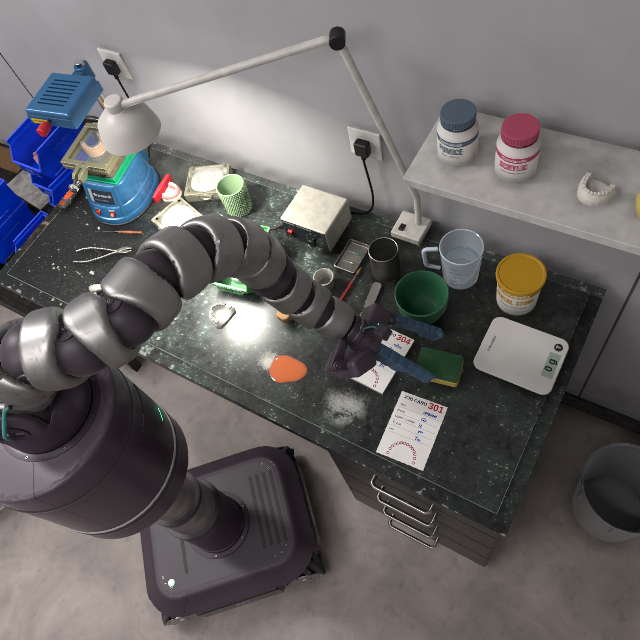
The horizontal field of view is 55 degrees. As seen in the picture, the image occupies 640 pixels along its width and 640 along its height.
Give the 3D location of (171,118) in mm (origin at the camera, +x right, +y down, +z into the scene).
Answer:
(-432, -586, 1781)

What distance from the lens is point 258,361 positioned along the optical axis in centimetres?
145.1

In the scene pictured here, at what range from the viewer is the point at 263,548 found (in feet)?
5.875

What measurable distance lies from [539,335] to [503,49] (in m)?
0.599

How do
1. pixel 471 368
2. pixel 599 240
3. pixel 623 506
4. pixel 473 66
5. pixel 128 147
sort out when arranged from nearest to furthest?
pixel 599 240 → pixel 473 66 → pixel 128 147 → pixel 471 368 → pixel 623 506

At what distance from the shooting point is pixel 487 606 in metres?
1.792

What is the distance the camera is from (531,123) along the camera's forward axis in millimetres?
1010

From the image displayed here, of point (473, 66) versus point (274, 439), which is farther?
point (274, 439)

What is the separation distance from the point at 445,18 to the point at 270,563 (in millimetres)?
1460

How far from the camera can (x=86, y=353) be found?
2.635ft

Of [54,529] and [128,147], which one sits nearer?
[128,147]

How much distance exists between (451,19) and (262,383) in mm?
840

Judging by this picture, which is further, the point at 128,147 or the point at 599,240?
the point at 128,147

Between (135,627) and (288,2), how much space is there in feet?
6.023

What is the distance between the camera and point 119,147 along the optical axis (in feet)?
4.128

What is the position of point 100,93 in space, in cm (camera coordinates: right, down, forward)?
(-54.2, -55.9, 151.3)

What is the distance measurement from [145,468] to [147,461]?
0.013 meters

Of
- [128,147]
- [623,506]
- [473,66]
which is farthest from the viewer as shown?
[623,506]

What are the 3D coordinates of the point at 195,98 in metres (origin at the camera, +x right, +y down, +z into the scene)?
(-0.332, -0.590, 1.631)

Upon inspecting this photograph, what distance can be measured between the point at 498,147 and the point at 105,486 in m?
0.879

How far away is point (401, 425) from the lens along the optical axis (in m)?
1.312

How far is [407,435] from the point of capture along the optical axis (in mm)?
1299

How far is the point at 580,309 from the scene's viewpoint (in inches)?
53.78
